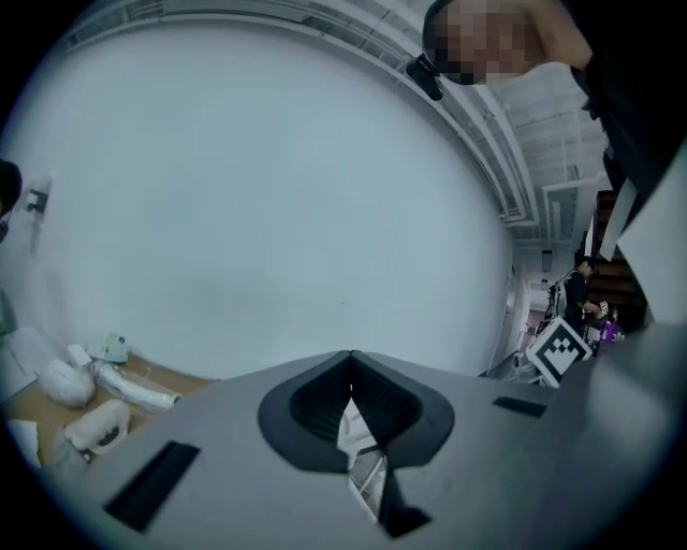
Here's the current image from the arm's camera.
<question>Which one's nearer, the point at (253, 192) or the point at (322, 126)?</question>
<answer>point at (253, 192)</answer>
<question>Which one's nearer, the point at (395, 272) or the point at (323, 178)?</question>
<answer>point at (323, 178)</answer>
<question>Which one's nearer, the point at (289, 143) or the point at (411, 234)?</question>
<answer>point at (289, 143)</answer>
<question>please estimate depth for the point at (332, 207)
I need it in centimeters. Number only.</question>
<answer>62</answer>
<question>Roughly how far is the point at (289, 143) from the point at (323, 178) in the actual scene? I need it in centimeters. Number only.</question>
<answer>21</answer>
<question>How far from the point at (253, 192) is the point at (411, 234)? I need it in centimeters. Number only.</question>
<answer>76</answer>
